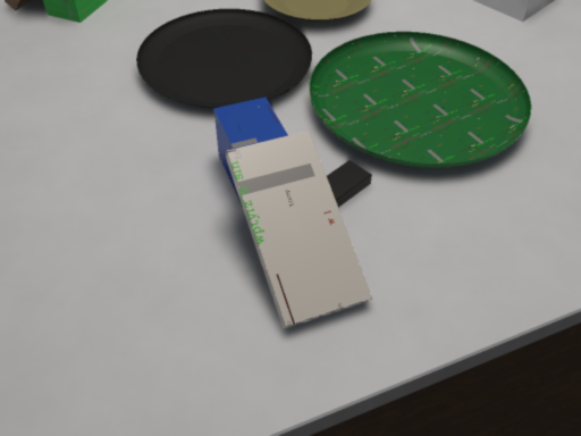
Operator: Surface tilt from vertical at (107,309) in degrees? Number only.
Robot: 90
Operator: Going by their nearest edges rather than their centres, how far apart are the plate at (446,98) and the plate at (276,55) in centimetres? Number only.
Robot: 1.0
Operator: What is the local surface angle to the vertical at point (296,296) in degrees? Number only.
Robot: 65
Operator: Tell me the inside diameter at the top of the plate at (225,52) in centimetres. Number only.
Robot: 23.4
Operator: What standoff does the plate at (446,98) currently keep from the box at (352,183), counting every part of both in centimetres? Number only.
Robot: 1.8
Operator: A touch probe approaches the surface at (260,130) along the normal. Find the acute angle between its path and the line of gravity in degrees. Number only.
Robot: 0
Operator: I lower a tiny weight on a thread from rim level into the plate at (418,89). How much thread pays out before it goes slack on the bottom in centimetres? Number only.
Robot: 1.8
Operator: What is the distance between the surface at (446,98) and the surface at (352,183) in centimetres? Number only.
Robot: 21.5
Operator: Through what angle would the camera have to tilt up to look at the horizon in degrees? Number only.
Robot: 47
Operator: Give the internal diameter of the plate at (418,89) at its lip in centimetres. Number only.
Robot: 27.2
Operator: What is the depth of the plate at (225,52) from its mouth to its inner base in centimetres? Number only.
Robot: 1.3
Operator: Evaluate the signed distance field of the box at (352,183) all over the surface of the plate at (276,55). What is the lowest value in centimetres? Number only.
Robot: 14.4
